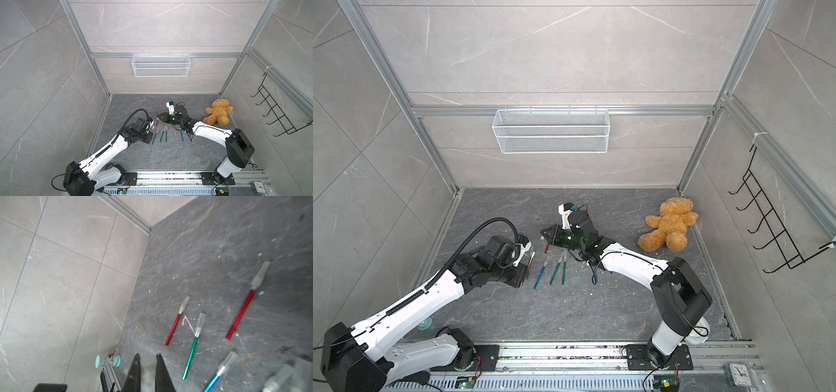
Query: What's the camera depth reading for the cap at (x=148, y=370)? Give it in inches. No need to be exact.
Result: 3
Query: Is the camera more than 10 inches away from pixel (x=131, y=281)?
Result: Yes.
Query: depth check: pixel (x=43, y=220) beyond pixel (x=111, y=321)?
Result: No.
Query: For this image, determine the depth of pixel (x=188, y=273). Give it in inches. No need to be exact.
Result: 13
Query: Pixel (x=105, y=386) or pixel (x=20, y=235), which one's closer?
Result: pixel (x=20, y=235)
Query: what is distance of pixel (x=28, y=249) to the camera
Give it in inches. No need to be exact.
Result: 15
